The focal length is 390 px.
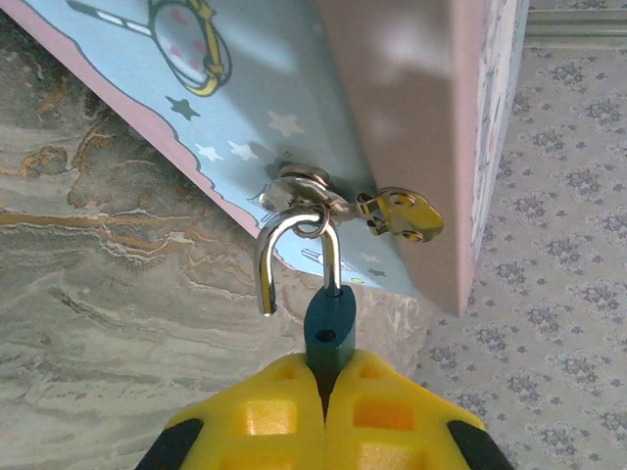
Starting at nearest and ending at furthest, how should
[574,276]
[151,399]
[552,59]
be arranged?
[151,399]
[574,276]
[552,59]

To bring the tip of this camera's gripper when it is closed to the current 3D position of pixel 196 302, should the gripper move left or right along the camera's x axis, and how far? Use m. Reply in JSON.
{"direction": "left", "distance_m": 0.045}

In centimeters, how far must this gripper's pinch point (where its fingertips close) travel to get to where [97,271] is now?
6.7

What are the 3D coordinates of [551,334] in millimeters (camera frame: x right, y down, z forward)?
(363, 150, 577)

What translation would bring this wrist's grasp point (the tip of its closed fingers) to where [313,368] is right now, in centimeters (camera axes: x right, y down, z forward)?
(-0.1, -0.6, -1.2)

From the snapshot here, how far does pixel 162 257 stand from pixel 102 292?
0.069ft

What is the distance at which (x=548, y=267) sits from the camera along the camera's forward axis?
0.59m

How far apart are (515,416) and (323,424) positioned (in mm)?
651

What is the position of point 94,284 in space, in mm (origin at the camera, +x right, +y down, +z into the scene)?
(-60, 14, 105)

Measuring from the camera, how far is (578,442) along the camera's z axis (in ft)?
1.78

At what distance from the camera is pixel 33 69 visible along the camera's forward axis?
80 mm

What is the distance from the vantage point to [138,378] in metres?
0.13

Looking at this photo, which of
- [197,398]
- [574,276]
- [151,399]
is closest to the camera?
[151,399]

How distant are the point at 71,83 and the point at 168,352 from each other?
0.09 metres

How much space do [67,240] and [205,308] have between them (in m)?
0.06

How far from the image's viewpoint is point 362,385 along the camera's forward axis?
7.5 cm

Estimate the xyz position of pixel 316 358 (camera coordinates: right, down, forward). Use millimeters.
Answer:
(1, 25, 78)

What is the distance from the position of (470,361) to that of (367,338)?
35.2cm

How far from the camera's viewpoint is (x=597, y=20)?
0.59m

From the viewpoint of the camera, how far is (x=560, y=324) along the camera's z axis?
0.57m

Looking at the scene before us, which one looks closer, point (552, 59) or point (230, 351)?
point (230, 351)

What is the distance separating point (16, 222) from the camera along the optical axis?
0.09m

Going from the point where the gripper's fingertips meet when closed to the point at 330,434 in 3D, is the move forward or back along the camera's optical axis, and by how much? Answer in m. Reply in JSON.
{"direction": "back", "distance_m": 0.034}

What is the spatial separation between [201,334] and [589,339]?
2.020 ft

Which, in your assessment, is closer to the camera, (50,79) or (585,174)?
(50,79)

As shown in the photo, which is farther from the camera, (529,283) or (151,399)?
(529,283)

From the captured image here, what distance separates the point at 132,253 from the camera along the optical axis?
11.3 cm
